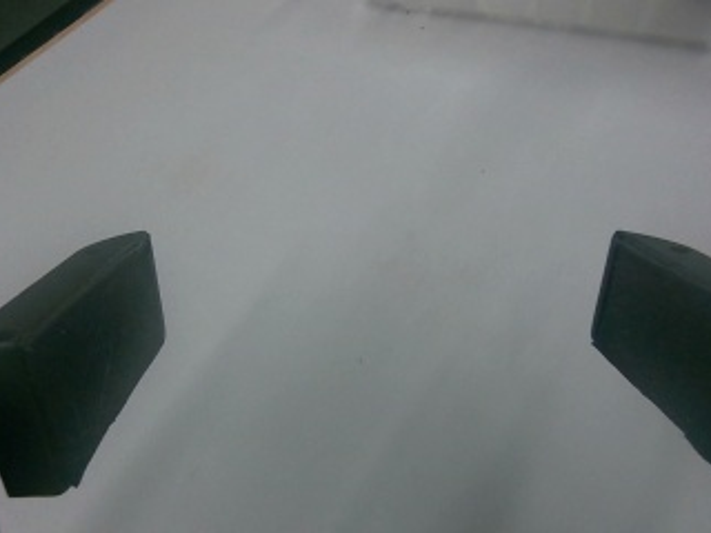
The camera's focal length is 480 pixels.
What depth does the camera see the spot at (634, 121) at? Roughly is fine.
The spot at (634, 121) appears at a camera distance of 20 cm.
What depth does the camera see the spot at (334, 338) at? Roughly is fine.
The spot at (334, 338) appears at a camera distance of 17 cm.
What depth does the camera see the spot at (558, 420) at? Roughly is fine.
The spot at (558, 420) appears at a camera distance of 14 cm.
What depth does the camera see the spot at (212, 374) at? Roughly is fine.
The spot at (212, 374) appears at a camera distance of 17 cm.
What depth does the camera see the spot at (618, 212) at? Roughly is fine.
The spot at (618, 212) appears at a camera distance of 17 cm.
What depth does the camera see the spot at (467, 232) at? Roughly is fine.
The spot at (467, 232) appears at a camera distance of 18 cm.
